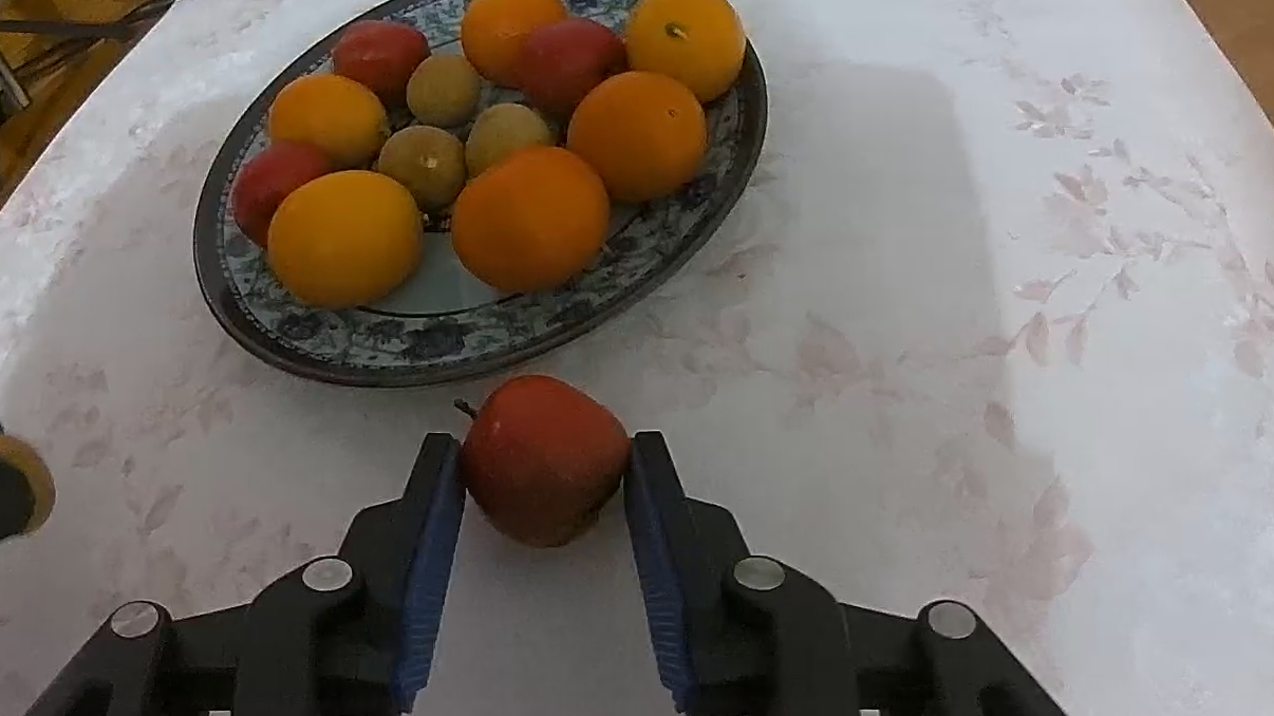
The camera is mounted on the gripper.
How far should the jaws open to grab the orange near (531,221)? Approximately 3.5 centimeters.
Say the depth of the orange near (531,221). Approximately 13.6 centimeters.
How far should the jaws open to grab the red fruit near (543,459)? Approximately 2.8 centimeters.
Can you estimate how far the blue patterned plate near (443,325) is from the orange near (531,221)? Approximately 3.7 centimeters.
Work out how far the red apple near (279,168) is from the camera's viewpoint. Approximately 16.6 centimeters.
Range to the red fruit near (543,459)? Approximately 11.0 centimeters.
